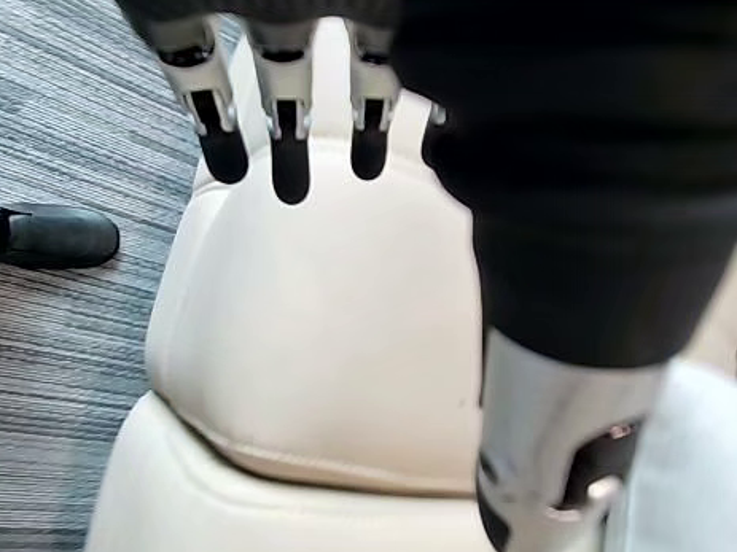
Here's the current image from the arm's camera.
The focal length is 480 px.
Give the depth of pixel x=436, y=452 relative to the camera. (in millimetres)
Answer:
Approx. 270 mm
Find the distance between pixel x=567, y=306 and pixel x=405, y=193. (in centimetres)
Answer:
Approx. 20.7 cm
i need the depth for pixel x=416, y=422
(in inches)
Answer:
Approx. 10.3 in
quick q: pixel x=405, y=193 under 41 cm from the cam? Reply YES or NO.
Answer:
YES
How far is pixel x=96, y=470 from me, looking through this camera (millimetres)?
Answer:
Approx. 529 mm
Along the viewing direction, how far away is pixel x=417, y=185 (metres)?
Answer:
Approx. 0.270 m
